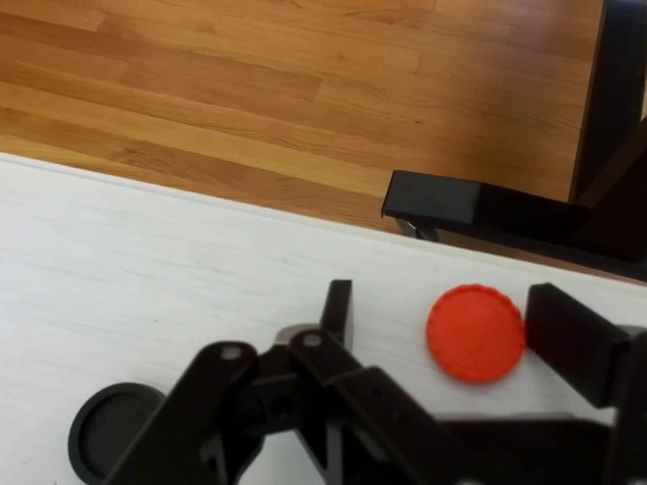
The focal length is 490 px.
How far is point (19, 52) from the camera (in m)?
1.080
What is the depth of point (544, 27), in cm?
104.4
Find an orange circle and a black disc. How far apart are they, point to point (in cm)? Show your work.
Orange circle: pixel (476, 341), depth ≈ 15.9 cm
Black disc: pixel (117, 409), depth ≈ 15.5 cm
Difference across the image ≈ 11.6 cm
Depth difference = 15.9 - 15.5 = 0.4 cm
Distance = √(difference across the image² + depth difference²) = √(11.6² + 0.4²) = 11.6 cm
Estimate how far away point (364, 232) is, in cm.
17.9
